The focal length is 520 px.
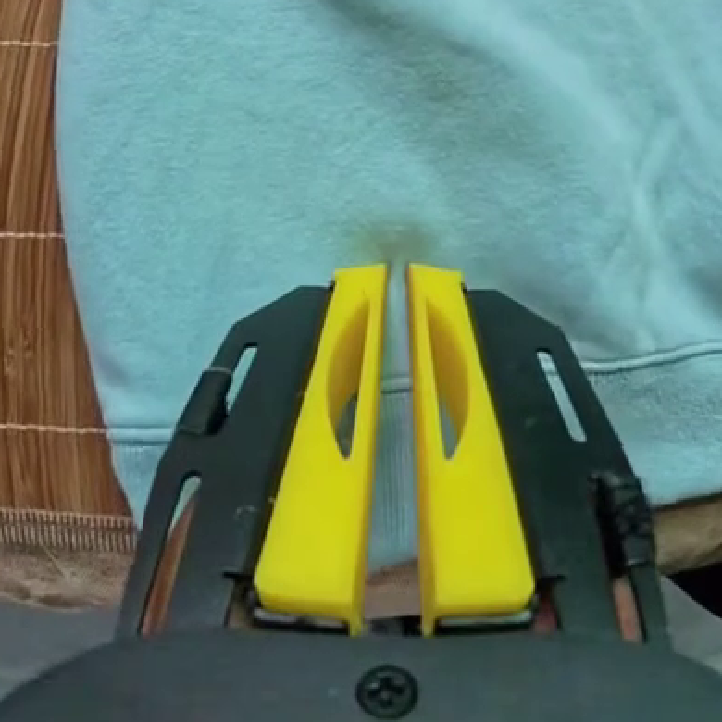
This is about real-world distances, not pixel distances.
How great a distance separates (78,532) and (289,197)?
0.14 meters

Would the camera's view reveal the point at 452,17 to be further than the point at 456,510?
Yes

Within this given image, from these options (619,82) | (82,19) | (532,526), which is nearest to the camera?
(532,526)

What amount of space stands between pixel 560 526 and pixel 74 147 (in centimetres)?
15.7

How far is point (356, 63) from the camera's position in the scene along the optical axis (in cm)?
14.5

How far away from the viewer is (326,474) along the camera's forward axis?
0.08 meters

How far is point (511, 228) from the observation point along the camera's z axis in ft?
0.53

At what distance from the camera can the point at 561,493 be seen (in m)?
0.07

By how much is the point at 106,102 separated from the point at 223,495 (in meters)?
0.12

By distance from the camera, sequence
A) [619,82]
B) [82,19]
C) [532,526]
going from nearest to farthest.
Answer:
1. [532,526]
2. [82,19]
3. [619,82]

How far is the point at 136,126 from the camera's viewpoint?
13.6 centimetres

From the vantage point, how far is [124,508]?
168 millimetres

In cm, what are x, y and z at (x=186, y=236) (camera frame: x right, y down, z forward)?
(-5.2, -3.5, 14.5)

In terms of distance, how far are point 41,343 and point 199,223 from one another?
0.07m

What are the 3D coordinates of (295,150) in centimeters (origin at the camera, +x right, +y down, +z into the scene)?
(-2.0, -6.2, 14.6)

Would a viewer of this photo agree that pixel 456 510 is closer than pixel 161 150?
Yes

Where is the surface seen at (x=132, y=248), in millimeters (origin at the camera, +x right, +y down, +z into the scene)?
(-68, -31, 143)

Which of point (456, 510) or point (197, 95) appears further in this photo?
point (197, 95)

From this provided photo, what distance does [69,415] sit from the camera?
160 millimetres

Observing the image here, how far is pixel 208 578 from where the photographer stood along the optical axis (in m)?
0.07

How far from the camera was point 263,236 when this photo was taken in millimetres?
149

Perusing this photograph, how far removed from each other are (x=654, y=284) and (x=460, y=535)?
144 mm

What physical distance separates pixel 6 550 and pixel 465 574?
0.19 meters
